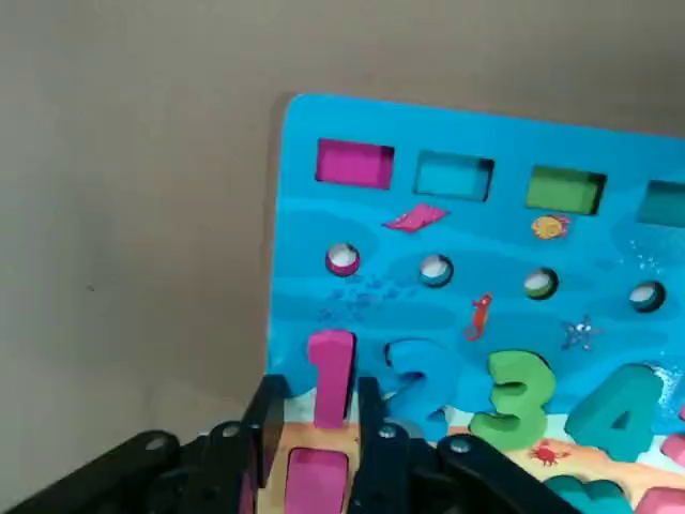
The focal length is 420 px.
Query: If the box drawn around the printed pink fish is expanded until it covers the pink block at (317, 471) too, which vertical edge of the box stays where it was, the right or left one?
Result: Right
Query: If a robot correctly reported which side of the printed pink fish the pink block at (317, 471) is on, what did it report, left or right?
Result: Left
